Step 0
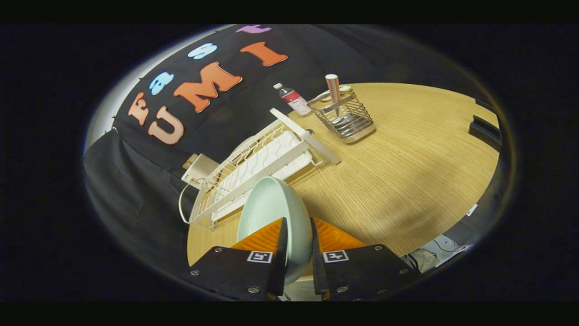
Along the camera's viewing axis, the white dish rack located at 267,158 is 41 cm out.
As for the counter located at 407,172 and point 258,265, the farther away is the counter located at 407,172.
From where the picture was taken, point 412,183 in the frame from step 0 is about 14 cm away.
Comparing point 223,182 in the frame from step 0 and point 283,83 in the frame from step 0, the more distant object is point 283,83 in the frame from step 0.
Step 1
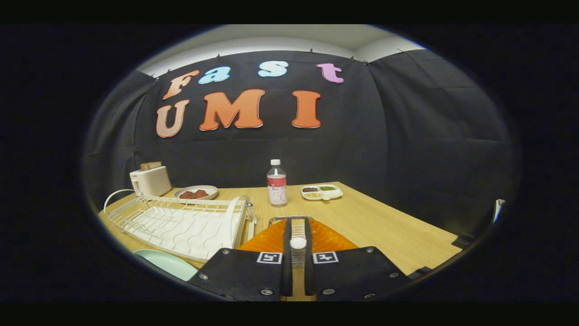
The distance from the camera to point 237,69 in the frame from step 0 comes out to 54 cm.
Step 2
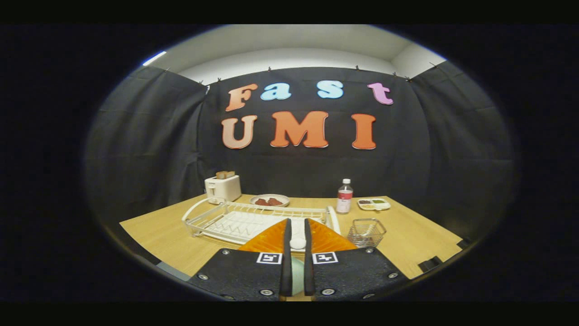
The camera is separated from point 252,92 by 89 cm.
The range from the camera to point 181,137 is 86 cm.
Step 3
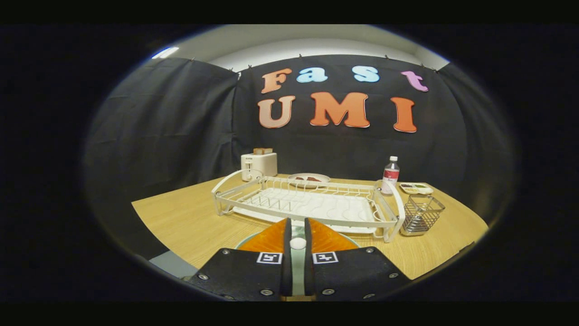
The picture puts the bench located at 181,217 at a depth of 30 cm.
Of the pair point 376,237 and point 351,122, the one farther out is point 351,122.
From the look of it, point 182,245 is 19 cm from the camera.
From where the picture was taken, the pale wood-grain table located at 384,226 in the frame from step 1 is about 28 cm away.
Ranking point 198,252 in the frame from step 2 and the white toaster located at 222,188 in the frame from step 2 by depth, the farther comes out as the white toaster located at 222,188 in the frame from step 2.
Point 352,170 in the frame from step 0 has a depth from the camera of 22 cm.
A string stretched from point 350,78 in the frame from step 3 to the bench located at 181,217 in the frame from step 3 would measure 108 cm.
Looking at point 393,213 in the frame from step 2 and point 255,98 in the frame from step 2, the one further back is point 255,98 in the frame from step 2.
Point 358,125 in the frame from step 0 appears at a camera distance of 23 cm.
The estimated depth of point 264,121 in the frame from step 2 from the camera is 89 cm.
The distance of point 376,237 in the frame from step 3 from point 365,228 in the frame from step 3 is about 4 cm.
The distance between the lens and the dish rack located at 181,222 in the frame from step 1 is 30 cm.
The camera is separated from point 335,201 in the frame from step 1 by 48 cm.
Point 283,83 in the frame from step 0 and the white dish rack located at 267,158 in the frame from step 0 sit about 51 cm from each other.
